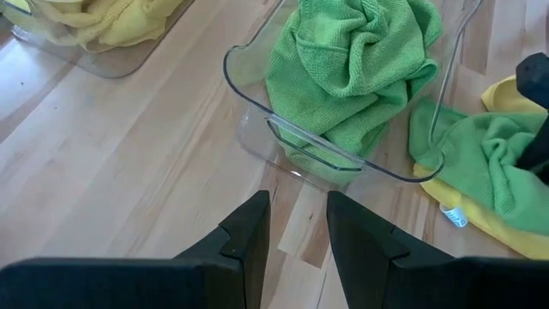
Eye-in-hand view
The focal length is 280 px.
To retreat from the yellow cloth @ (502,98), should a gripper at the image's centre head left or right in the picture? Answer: Left
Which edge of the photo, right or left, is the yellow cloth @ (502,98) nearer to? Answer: Right
